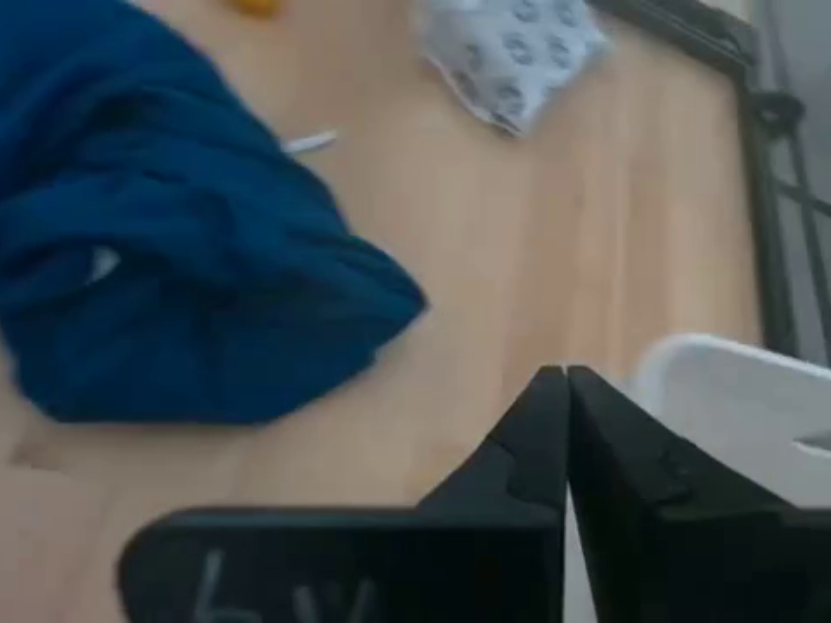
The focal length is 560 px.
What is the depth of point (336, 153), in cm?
38.8
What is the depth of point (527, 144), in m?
0.468
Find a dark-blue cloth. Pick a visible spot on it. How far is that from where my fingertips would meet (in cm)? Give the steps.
Where the fingertips would meet: pixel (553, 405), depth ≈ 10.9 cm
Dark-blue cloth: pixel (187, 293), depth ≈ 25.2 cm
Ahead = object depth − fingertip depth = 25.2 − 10.9 = 14.3 cm
Right of the fingertips ≈ -15.1 cm
Down from the fingertips ≈ -2.6 cm
Distance = √(ahead² + right² + down²) = √(14.3² + (-15.1)² + (-2.6)²) = 21.0 cm
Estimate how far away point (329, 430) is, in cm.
31.5
